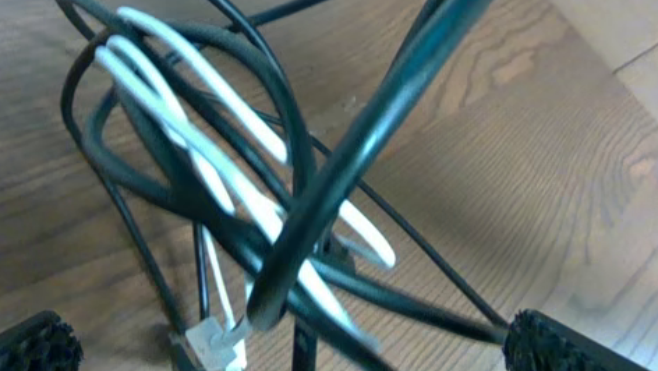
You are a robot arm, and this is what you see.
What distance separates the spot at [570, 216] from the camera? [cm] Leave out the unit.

45

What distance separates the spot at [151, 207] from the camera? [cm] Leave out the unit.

24

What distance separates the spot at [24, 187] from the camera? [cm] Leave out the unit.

21

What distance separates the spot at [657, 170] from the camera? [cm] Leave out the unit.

58

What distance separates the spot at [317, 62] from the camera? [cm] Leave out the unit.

36

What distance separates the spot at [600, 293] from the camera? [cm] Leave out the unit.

41

